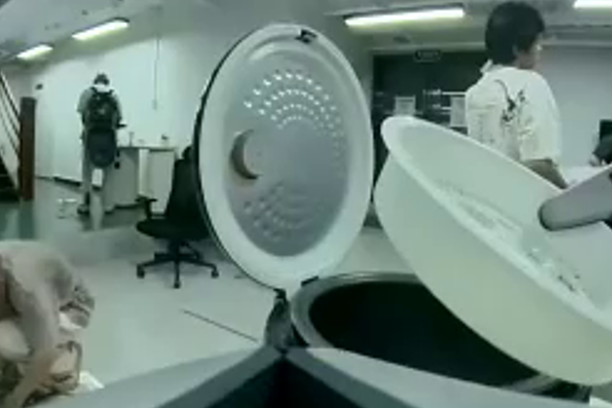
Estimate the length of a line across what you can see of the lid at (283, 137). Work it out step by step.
Actual span ≈ 25.8 cm
Edges: (283, 23), (283, 289)
Apparent span = 289 - 23 = 266 px
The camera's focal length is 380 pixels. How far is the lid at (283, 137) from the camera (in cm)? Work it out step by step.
Distance from the camera = focal length × actual span / apparent span = 380 × 25.8 / 266 = 36.9 cm
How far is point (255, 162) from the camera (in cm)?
32.9
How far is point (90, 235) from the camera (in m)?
3.304
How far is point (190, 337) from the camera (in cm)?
201.5
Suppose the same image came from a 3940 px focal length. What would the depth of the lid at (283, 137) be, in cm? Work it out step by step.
Distance from the camera = focal length × actual span / apparent span = 3940 × 25.8 / 266 = 382.2 cm
